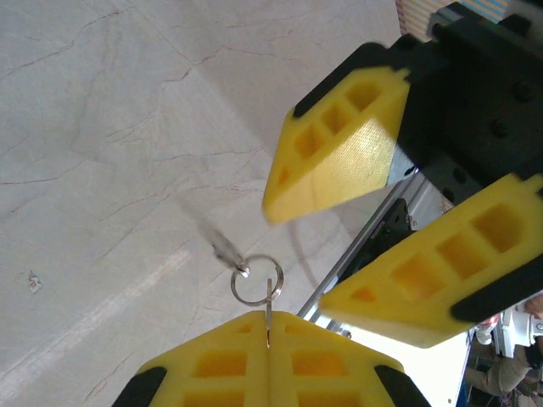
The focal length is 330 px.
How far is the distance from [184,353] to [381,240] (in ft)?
1.351

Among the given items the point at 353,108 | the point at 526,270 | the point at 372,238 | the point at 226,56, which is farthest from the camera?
the point at 372,238

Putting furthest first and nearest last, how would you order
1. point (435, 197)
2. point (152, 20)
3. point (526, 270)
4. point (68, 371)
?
point (435, 197)
point (152, 20)
point (68, 371)
point (526, 270)

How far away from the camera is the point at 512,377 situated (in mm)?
2877

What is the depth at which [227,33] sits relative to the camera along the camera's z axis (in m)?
0.262

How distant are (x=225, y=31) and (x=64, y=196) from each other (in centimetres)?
17.4

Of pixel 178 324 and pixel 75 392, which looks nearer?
pixel 75 392

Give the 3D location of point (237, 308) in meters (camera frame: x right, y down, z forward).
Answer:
(-0.023, 0.084, 0.270)

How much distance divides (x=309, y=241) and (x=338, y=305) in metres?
0.251

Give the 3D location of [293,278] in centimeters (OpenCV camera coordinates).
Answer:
(2.6, 7.2, 32.3)

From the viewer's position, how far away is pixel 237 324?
0.265ft

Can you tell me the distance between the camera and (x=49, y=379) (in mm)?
171

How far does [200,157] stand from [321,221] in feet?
0.548

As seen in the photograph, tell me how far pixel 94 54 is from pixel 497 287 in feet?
0.707

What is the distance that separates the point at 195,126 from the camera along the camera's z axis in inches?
9.42

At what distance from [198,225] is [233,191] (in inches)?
1.70

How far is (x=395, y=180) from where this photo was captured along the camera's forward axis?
0.149 m

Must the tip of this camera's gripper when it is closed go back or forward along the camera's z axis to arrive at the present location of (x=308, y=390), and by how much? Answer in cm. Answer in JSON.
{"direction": "back", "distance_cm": 3.6}

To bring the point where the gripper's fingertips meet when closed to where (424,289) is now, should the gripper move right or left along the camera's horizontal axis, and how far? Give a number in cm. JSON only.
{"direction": "right", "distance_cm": 4.0}

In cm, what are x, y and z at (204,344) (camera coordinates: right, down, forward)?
(-1.3, 3.0, 7.1)

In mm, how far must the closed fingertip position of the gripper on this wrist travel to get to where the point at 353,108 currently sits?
74

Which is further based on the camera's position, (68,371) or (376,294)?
(68,371)

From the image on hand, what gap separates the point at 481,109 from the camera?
110 millimetres

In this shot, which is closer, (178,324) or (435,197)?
(178,324)

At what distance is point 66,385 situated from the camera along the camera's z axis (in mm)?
177

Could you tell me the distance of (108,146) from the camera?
0.194 metres

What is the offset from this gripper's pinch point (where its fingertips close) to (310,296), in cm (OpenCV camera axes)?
(4.5, 6.0, 25.3)
